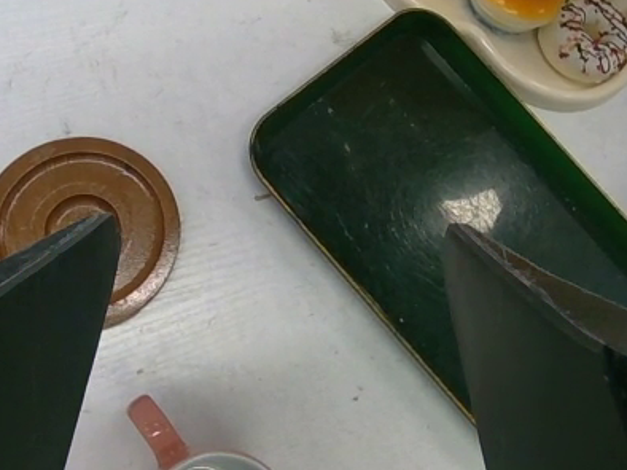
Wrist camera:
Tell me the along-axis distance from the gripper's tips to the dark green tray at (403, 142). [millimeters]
Approximately 198 millimeters
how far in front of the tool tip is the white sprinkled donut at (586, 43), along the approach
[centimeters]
Approximately 27.0 centimeters
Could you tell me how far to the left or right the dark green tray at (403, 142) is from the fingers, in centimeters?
Right by 7.2 centimeters
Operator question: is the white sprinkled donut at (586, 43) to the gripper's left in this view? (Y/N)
N
